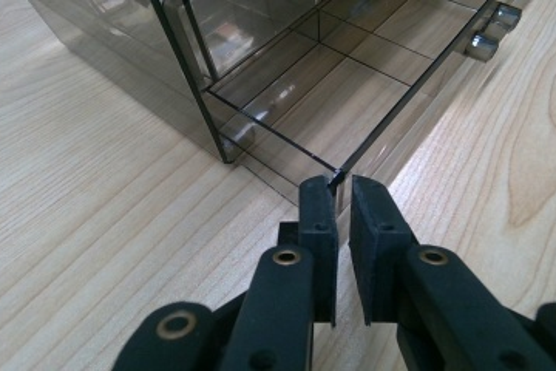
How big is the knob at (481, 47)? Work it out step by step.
Real size ~ 1.2 cm
Edge pixels: (469, 42), (493, 53)
Apparent size = sqrt((493 - 469)**2 + (53 - 42)**2) = 26 px
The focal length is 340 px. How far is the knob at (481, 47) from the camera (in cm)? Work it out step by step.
Distance from the camera = focal length * real size / apparent size = 340 * 1.2 / 26 = 15.7 cm
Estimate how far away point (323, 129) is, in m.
0.15
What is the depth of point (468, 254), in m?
0.12
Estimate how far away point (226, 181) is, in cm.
13.7
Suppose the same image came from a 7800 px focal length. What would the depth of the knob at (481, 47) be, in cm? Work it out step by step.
Distance from the camera = focal length * real size / apparent size = 7800 * 1.2 / 26 = 360.0 cm
